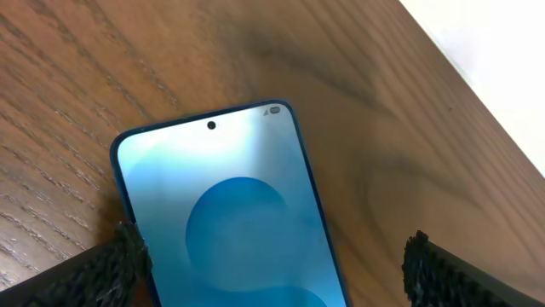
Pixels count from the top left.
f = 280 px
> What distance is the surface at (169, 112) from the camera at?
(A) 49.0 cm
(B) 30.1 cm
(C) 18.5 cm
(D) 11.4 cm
D
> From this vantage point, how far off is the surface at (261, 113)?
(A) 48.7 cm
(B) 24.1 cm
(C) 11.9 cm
C
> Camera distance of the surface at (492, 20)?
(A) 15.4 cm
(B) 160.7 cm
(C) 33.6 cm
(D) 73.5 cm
A
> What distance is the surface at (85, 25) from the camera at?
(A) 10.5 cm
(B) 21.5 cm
A
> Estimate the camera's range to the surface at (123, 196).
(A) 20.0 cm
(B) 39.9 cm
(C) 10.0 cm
C
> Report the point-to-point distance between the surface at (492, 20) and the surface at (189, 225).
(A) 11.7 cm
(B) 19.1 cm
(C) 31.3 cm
B
